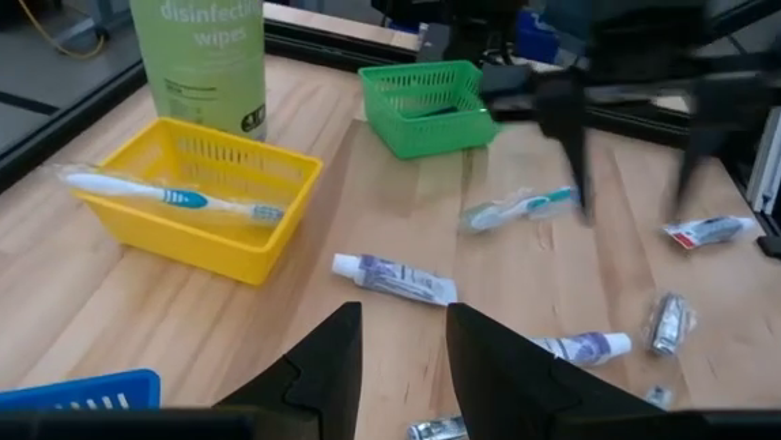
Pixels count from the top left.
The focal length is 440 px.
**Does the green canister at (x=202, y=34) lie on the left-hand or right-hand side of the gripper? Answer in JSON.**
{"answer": "left"}

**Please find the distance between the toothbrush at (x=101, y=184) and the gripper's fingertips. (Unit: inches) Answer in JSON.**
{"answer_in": 11}

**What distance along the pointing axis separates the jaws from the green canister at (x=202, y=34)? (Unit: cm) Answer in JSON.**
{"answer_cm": 29}

